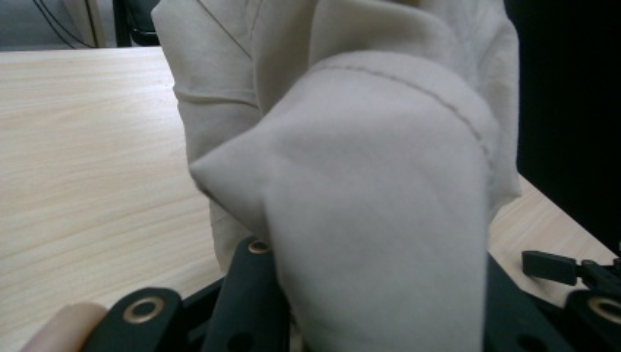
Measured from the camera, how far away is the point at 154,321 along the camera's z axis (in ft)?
0.212

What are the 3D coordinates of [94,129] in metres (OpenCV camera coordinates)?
(-0.189, -0.041, 0.276)

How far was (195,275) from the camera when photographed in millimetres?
218

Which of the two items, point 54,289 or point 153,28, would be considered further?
point 153,28

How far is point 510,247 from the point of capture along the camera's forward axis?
1.049 ft

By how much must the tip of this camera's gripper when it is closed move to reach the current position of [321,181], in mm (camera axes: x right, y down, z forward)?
(-8, -7, -54)

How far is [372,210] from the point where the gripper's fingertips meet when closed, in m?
0.056

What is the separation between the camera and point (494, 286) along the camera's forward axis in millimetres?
71

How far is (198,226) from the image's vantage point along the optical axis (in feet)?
0.793

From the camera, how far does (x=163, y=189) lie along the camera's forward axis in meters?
0.254

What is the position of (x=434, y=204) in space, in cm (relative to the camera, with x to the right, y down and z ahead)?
(2.2, 0.5, 5.8)

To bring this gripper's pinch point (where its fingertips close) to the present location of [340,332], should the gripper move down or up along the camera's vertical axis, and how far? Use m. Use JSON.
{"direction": "down", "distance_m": 0.021}

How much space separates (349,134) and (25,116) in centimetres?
32.3

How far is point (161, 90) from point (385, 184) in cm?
33.6

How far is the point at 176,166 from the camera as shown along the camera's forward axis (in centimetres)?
27.3

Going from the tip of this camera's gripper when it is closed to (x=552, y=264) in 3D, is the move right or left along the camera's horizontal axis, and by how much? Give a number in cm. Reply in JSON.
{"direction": "right", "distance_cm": 20.4}

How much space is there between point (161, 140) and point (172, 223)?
3.57 inches

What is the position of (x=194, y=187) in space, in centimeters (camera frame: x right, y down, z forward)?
(-9.7, 0.9, 26.4)

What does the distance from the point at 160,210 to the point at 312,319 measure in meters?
0.215

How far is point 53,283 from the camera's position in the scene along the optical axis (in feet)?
0.626

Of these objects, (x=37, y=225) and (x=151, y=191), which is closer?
(x=37, y=225)

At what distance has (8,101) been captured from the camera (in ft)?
0.887

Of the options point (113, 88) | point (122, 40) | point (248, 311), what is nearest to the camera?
point (248, 311)

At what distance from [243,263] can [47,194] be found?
22.5cm

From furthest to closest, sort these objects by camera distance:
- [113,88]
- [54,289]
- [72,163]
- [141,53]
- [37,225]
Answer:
1. [141,53]
2. [113,88]
3. [72,163]
4. [37,225]
5. [54,289]

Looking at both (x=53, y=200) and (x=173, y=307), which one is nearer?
(x=173, y=307)
